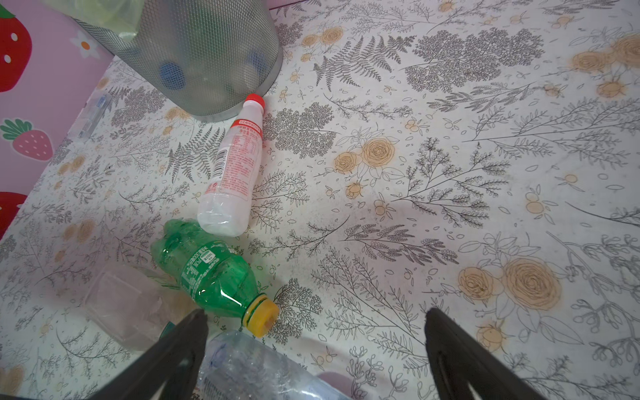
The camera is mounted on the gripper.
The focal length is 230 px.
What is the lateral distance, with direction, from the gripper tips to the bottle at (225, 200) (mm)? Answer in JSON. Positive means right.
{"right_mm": -95}

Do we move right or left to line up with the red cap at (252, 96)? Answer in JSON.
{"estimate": "left"}

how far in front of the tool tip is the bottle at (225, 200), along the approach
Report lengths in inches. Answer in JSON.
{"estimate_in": 6}

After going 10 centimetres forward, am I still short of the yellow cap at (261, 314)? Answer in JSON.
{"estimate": false}

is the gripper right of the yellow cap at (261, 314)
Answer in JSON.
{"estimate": true}

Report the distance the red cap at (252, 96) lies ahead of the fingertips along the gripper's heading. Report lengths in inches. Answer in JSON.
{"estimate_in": 12}

